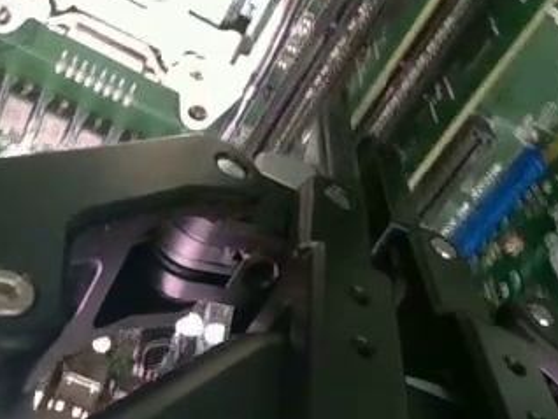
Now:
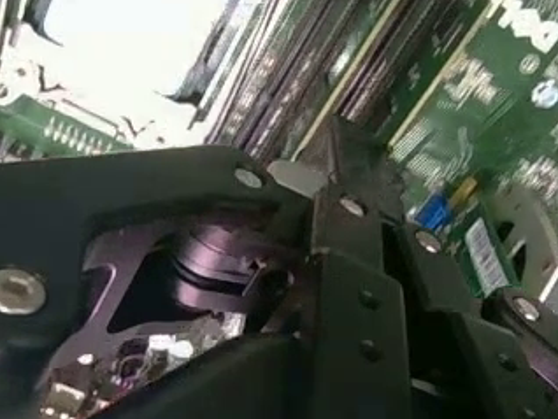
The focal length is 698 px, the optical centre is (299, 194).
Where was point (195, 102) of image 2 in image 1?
[241, 28]
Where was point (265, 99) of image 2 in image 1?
[328, 24]
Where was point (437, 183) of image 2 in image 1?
[530, 133]
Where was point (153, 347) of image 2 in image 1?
[181, 333]
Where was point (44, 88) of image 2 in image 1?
[56, 11]
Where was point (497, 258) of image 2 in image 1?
out of view
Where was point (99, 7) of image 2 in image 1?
out of view
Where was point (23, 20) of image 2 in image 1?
out of view
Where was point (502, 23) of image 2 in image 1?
out of view
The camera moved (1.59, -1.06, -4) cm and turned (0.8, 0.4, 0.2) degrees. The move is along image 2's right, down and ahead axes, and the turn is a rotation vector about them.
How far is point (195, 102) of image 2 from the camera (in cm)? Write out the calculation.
Match in image 1: (241, 28)
Lens distortion: small
Without the rotation = (241, 28) rotated by (-0.8, -0.4, -0.2) degrees = (236, 38)
Parallax in y = 38 - 102 = -64 px
Pixels from centre = 38 - 194 = -156 px
Depth = (focal length * move down - pixels from centre * move ahead) / parallax = (698 * (-1.06) - (-156) * (-4)) / (-64) = (-739.88 - 624) / (-64) = -1363.88 / (-64) = 21.3 cm
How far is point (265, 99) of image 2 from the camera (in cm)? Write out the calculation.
Match in image 1: (328, 24)
Lens distortion: small
Without the rotation = (328, 24) rotated by (-0.8, -0.4, -0.2) degrees = (322, 34)
Parallax in y = 34 - 99 = -65 px
Pixels from centre = 34 - 194 = -160 px
Depth = (focal length * move down - pixels from centre * move ahead) / parallax = (698 * (-1.06) - (-160) * (-4)) / (-65) = (-739.88 - 640) / (-65) = -1379.88 / (-65) = 21.2 cm
